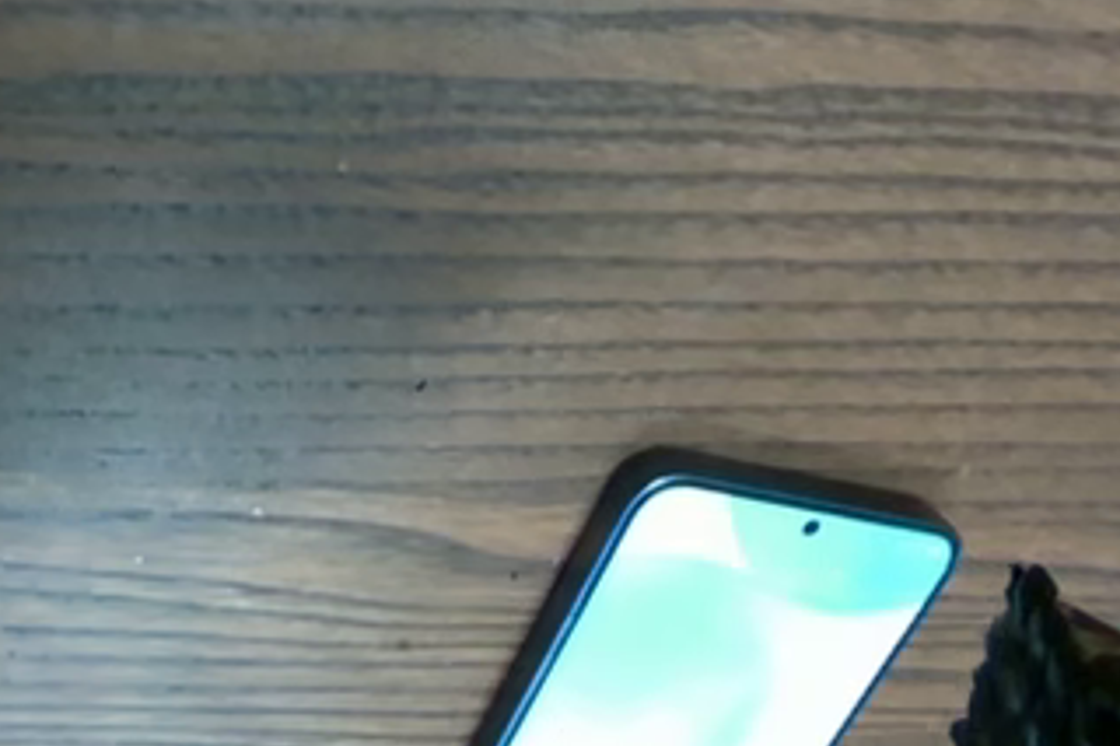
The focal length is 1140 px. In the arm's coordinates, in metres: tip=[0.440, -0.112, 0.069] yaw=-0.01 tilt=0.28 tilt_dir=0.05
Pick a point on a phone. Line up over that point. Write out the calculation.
Phone: pixel (712, 663)
Spot straight below the gripper: (300, 263)
Gap right in the picture ≈ 0.071 m
Gap up in the picture ≈ -0.087 m
Picture right, in the arm's axes = (cos(yaw), sin(yaw)) = (cos(-0.01), sin(-0.01)) = (1.000, -0.010)
Picture up, in the arm's axes = (-sin(yaw), cos(yaw)) = (0.010, 1.000)
Move = gap right · picture right + gap up · picture up = 0.071 · (1.000, -0.010) + (-0.087) · (0.010, 1.000) = (0.070, -0.088) m
Target = tip + move = (0.440, -0.112) + (0.070, -0.088) = (0.510, -0.200) m
Distance to move = √(0.070² + (-0.088)²) = 0.112 m
Lined up before the move (within 0.02 m)? 0.112 ≥ 0.02, so no
